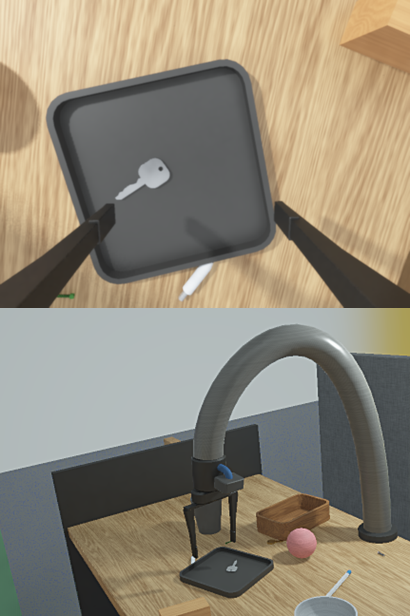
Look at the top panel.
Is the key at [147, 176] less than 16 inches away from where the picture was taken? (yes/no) Yes
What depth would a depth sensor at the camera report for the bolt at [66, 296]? 9.0 inches
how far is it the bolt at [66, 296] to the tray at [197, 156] 6.7 inches
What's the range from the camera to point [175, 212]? 8.8 inches
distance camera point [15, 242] 8.6 inches
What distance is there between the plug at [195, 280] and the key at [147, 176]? 4.0 inches
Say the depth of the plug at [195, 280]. 9.0 inches
